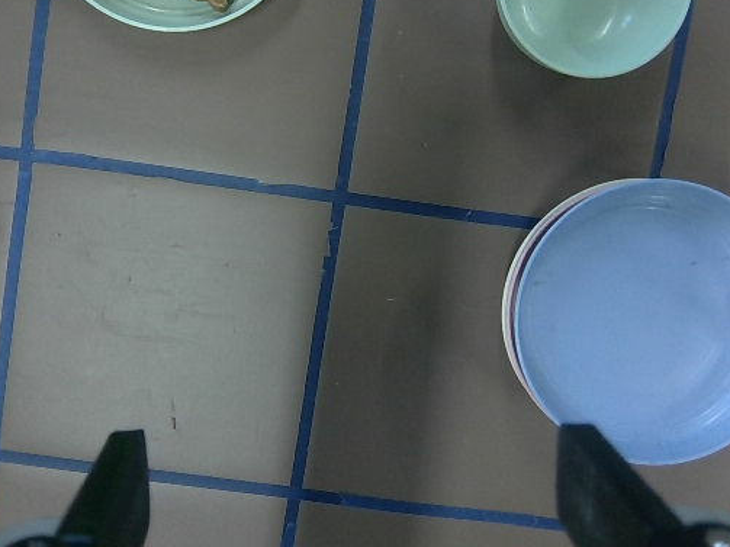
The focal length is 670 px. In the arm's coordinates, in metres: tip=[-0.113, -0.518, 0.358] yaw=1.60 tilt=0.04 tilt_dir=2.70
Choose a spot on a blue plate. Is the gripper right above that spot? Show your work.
Blue plate: at (634, 318)
Spot straight below the gripper: (303, 243)
Gap right in the picture: about 0.260 m
Gap up in the picture: about -0.061 m
Picture right, in the arm's axes = (cos(yaw), sin(yaw)) = (cos(1.60), sin(1.60)) = (-0.029, 1.000)
Picture up, in the arm's axes = (-sin(yaw), cos(yaw)) = (-1.000, -0.029)
Move = gap right * picture right + gap up * picture up = 0.260 * (-0.029, 1.000) + (-0.061) * (-1.000, -0.029) = (0.053, 0.262) m
Target = tip + move = (-0.113, -0.518) + (0.053, 0.262) = (-0.060, -0.256) m
Distance to move = sqrt(0.053^2 + 0.262^2) = 0.267 m
Lined up (within 0.02 m)? 0.267 >= 0.02, so no
